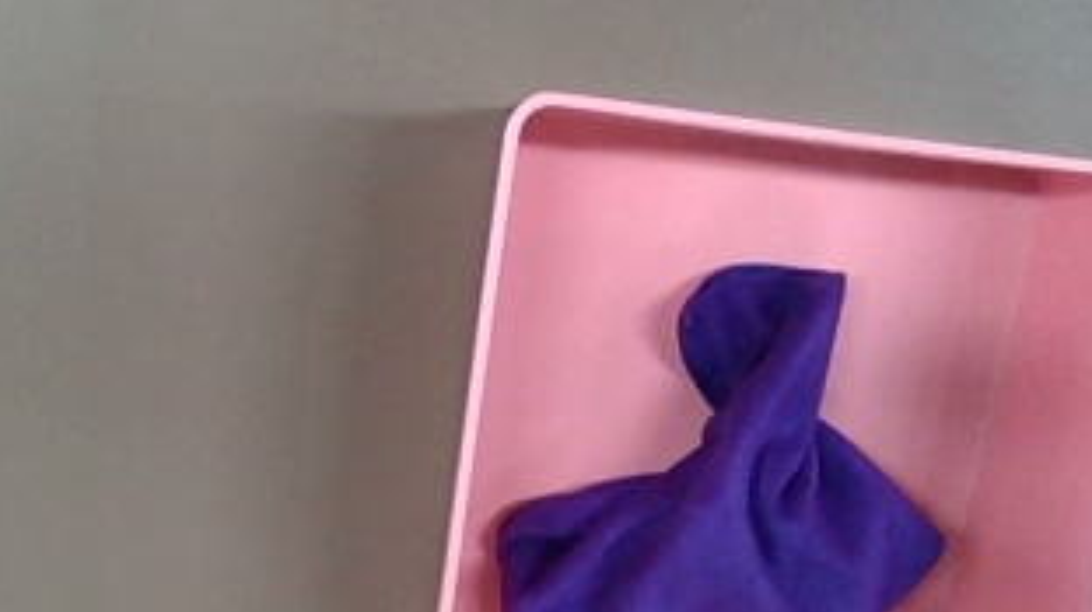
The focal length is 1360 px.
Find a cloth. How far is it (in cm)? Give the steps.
Position in the image: (677, 589)
Edges: (505, 611), (835, 426)
Apparent size = sqrt((835 - 505)**2 + (611 - 426)**2) = 378 px
True size ~ 15.6 cm
Depth = focal length * true size / apparent size = 1360 * 15.6 / 378 = 56.1 cm
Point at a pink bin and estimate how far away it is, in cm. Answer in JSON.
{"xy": [1020, 288], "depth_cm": 56.0}
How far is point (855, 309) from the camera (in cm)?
56.2
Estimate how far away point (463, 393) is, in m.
0.569
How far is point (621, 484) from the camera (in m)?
0.573
